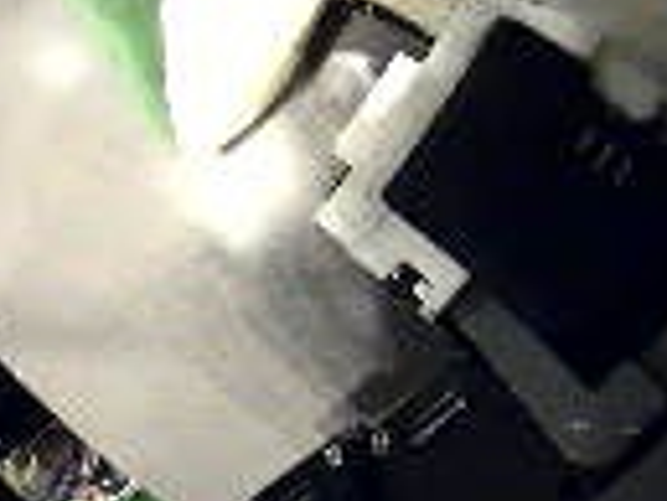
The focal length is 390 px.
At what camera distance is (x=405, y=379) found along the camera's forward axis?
4.49 inches

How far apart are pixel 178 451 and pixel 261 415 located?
4.5cm

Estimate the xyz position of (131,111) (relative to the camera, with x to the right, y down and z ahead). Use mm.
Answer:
(-59, -43, 102)

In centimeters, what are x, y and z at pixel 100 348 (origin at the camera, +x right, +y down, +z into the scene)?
(-8.7, 4.0, 12.9)

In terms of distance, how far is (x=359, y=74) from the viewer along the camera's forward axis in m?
0.09

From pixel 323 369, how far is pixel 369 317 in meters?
0.02

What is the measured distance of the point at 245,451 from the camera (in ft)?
0.43

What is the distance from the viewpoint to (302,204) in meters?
0.10

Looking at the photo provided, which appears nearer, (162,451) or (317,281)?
(317,281)

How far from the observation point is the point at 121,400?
5.30 inches

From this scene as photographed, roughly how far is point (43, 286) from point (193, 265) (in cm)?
7.4

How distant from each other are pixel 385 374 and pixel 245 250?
0.178 feet

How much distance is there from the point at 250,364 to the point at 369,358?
0.04 metres

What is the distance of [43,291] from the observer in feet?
0.42

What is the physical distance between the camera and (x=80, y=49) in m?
0.10

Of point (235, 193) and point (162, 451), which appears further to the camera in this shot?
point (162, 451)

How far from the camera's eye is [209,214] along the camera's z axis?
0.352 feet

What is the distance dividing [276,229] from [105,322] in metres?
0.08

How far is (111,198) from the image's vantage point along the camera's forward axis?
0.11 m

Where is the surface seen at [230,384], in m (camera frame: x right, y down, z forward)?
(-0.032, 0.045, 0.123)
